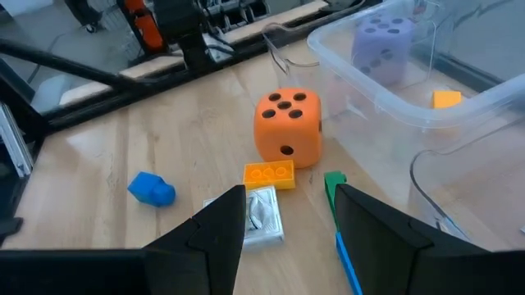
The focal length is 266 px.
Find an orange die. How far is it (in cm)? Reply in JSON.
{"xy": [286, 126], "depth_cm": 30.7}
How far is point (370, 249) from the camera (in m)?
0.076
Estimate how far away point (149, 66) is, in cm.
65.3
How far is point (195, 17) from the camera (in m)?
0.505
